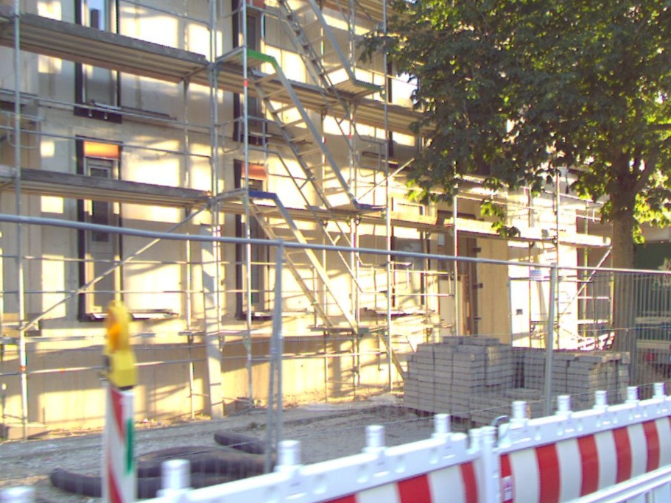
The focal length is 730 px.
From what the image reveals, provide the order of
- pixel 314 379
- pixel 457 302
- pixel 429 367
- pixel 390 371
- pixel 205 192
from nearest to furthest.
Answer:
pixel 429 367 < pixel 205 192 < pixel 314 379 < pixel 390 371 < pixel 457 302

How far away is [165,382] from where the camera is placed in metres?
11.6

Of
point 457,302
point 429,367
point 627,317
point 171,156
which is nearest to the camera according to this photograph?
point 429,367

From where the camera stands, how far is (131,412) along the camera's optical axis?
1107 centimetres

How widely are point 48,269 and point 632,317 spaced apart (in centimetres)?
961

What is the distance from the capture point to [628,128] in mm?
10677

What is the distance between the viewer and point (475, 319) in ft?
63.8

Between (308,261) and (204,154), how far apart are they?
99.1 inches

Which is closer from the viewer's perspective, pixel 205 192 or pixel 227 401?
pixel 205 192

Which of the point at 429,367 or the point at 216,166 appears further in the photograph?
the point at 216,166

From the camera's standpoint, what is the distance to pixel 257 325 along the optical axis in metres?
12.9

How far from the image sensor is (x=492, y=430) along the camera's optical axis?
9466mm

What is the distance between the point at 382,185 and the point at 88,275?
23.0ft

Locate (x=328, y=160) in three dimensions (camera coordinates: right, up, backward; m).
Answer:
(-0.17, 1.73, -14.71)

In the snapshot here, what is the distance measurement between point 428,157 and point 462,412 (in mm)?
4344

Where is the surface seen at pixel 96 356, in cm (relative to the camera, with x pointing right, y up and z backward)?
(-366, -154, -1080)

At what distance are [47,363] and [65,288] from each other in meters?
1.58

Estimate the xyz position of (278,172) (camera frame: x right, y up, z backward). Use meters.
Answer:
(-1.07, 1.41, -13.77)

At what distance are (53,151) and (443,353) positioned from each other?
250 inches

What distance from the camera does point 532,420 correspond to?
8.89m

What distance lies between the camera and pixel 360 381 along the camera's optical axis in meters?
14.9

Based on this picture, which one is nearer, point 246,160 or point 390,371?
point 246,160

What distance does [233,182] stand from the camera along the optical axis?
42.6 feet
